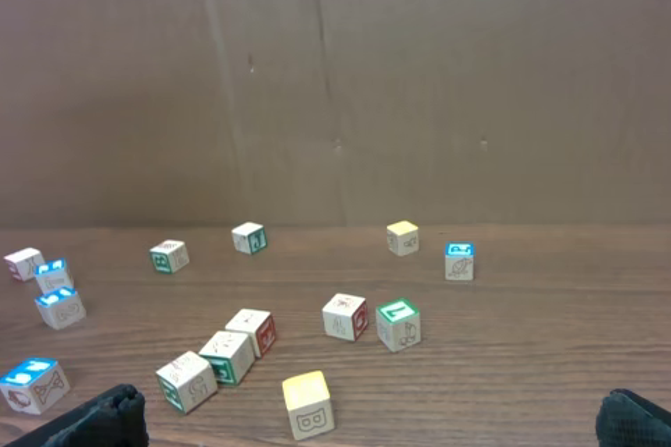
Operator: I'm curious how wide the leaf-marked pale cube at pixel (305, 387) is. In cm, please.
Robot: Roughly 2.9 centimetres
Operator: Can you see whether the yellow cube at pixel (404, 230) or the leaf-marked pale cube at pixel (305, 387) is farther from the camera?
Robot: The yellow cube
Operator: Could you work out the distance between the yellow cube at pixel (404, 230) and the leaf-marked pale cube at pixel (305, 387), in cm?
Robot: Roughly 26.6 centimetres
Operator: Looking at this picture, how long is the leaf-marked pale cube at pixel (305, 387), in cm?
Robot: Roughly 4.2 centimetres
